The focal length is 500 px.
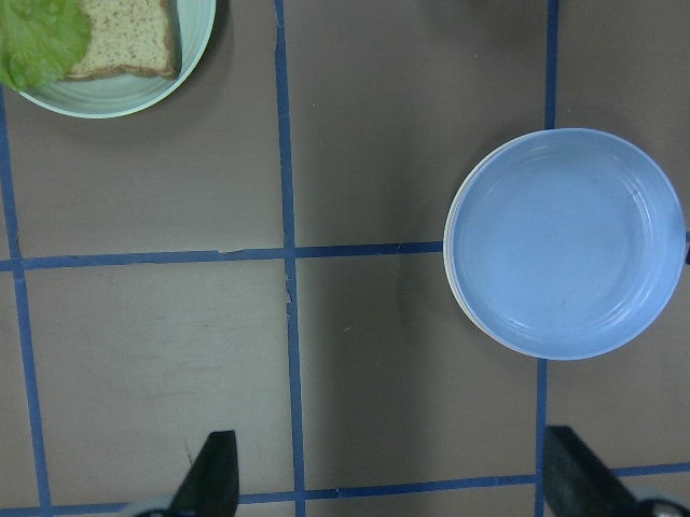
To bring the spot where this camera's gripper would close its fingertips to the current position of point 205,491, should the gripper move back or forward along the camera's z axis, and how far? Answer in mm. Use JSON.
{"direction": "back", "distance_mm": 44}

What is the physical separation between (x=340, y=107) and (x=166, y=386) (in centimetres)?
30.4

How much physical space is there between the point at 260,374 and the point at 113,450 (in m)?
0.158

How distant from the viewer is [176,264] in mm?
455

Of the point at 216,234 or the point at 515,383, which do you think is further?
the point at 515,383

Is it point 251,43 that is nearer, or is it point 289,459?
point 251,43

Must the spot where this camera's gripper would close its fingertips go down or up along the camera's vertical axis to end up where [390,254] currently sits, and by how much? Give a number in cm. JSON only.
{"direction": "up", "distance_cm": 6.3}

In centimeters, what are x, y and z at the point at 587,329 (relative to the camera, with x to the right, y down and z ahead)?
(22.6, 6.5, 47.2)

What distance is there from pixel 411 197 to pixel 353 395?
19.8 cm

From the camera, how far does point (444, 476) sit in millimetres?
501

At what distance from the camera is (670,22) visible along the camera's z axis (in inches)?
17.93

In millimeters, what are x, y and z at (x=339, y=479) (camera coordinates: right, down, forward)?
(-9, 217, 494)

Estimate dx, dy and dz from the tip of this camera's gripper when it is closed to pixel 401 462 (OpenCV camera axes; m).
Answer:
(0.041, 0.143, 0.336)

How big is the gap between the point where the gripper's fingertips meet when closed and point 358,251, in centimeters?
31.2

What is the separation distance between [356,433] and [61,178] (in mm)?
359

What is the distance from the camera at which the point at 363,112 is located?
1.474 ft

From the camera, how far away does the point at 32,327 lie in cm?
45.6

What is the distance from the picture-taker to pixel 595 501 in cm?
11.5

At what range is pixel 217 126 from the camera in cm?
44.2

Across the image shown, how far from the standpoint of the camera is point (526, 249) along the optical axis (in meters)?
0.469

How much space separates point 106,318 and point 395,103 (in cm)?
32.8

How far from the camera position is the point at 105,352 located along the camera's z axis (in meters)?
0.463

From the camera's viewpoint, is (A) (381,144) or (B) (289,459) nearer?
(A) (381,144)

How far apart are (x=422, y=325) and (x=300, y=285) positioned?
123 millimetres

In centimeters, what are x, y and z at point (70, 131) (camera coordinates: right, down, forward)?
(-24.2, -11.3, 43.6)
